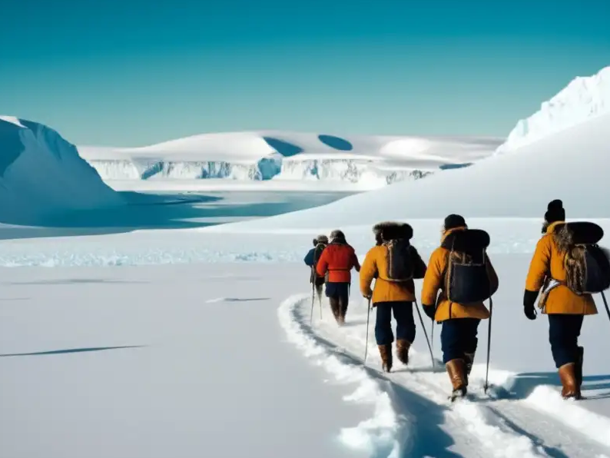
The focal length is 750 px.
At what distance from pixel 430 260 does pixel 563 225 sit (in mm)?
957

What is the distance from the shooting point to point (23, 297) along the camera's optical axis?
46.5 ft

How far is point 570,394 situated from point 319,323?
5189 millimetres

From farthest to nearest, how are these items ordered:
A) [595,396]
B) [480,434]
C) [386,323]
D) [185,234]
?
[185,234]
[386,323]
[595,396]
[480,434]

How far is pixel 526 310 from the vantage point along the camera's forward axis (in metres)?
5.24

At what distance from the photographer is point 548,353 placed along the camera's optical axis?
7.36m

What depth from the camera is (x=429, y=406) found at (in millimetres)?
5131

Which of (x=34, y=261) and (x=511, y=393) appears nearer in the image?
(x=511, y=393)

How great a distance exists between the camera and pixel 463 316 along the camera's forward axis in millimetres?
5428

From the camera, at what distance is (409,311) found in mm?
6787

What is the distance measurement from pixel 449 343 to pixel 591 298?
41.4 inches

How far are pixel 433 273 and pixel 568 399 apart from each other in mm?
1272

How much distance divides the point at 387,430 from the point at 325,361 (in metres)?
2.57

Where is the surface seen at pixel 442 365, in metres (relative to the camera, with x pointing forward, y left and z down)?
(6.94, -1.28, 1.27)

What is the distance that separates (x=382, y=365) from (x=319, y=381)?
884mm

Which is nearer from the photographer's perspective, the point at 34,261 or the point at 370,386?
the point at 370,386

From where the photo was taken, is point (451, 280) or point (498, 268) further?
point (498, 268)

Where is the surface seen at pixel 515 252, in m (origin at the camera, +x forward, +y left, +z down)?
(28.40, -8.01, 0.89)

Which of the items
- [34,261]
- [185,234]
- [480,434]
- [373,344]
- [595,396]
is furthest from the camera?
[185,234]

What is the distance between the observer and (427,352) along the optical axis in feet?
25.2

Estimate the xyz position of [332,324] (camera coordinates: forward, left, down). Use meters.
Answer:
(9.99, -0.36, 1.28)

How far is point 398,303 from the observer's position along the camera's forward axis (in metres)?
6.70

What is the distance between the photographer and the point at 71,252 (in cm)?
3008
